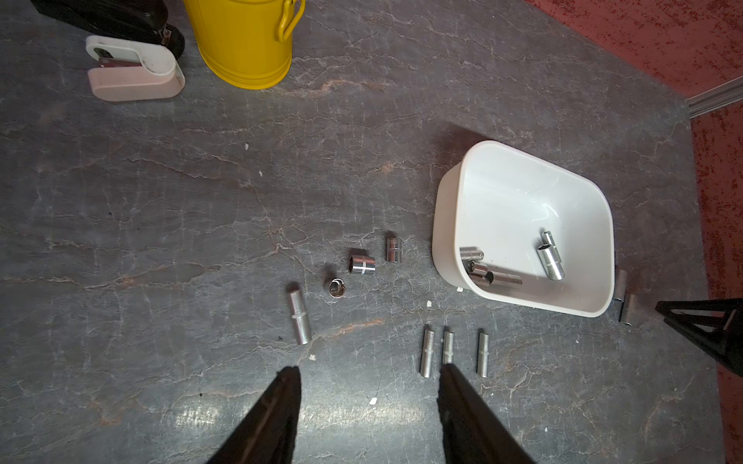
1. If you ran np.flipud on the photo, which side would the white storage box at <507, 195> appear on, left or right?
Right
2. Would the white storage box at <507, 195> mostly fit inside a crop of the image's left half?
No
